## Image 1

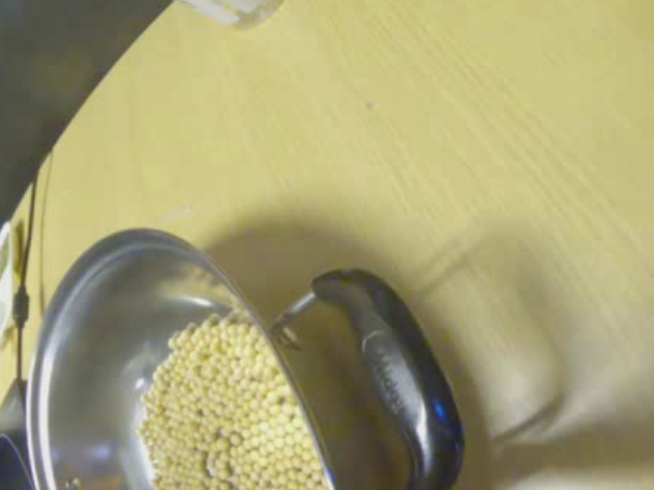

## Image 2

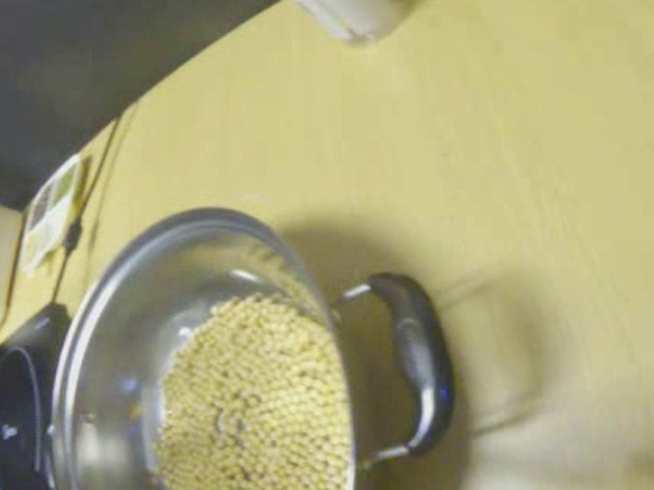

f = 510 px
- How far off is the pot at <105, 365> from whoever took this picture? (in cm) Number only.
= 33.5
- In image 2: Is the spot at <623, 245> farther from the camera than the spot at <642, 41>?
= no
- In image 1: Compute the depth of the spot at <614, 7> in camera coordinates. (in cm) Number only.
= 18.5
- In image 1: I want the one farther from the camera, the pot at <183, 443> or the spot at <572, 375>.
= pot at <183, 443>
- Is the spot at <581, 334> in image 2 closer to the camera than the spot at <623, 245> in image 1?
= no
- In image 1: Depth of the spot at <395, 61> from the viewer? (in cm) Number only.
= 25.4
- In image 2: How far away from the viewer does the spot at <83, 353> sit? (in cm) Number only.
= 32.7
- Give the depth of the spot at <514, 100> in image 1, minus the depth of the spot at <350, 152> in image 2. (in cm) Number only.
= -14.0
